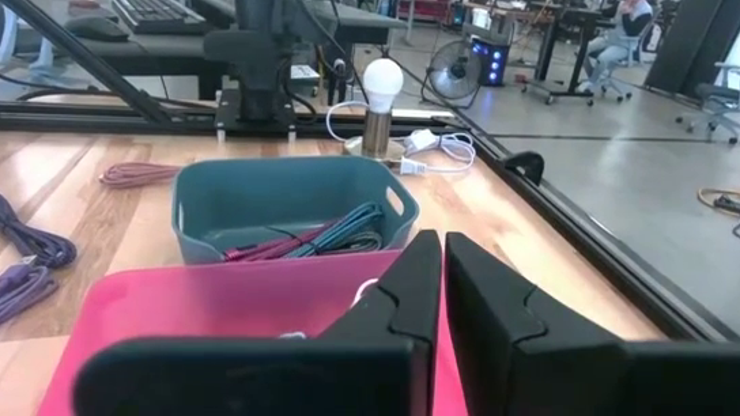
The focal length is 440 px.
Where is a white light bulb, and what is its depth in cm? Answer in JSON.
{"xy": [382, 74], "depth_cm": 61.4}
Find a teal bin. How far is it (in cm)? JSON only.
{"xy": [241, 197], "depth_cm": 45.5}
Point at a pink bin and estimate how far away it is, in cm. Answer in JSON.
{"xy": [261, 299], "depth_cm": 32.7}
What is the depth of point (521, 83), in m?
4.70
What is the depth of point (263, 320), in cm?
33.4
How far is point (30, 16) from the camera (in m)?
0.55
